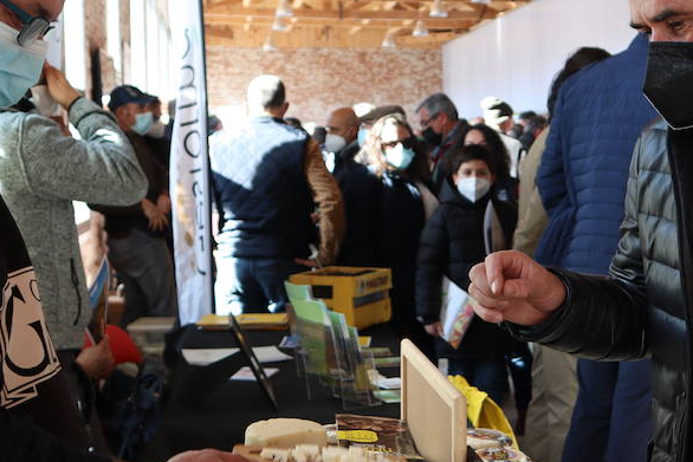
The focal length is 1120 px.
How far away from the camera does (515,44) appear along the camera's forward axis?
22347 millimetres

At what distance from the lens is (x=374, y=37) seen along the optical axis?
101 feet

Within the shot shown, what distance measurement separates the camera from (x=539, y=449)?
15.6ft

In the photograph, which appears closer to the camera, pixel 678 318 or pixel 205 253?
pixel 678 318

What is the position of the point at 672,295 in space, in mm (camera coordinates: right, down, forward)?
(514, 102, 1730)

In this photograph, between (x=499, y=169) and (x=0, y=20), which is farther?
(x=499, y=169)

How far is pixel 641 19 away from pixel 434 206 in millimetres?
4583

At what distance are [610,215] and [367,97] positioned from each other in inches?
1078

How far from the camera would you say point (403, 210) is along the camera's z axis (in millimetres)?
6281

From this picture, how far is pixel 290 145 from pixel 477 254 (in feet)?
3.65

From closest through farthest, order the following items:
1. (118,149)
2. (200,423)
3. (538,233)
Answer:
(200,423) < (118,149) < (538,233)

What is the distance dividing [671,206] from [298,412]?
160 cm

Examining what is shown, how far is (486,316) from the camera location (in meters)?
1.83

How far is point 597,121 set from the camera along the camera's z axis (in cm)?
335

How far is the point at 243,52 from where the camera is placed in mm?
31209

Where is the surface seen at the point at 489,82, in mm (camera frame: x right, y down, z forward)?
(3149, -3269, 24724)

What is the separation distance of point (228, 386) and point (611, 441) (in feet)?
3.92

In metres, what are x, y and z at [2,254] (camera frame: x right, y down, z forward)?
(-0.42, 0.03, 1.44)

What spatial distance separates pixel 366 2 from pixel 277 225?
827 inches

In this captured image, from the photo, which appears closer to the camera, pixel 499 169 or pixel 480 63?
pixel 499 169

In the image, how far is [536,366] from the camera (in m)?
4.75

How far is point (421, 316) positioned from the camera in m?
5.53

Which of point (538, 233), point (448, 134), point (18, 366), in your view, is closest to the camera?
point (18, 366)
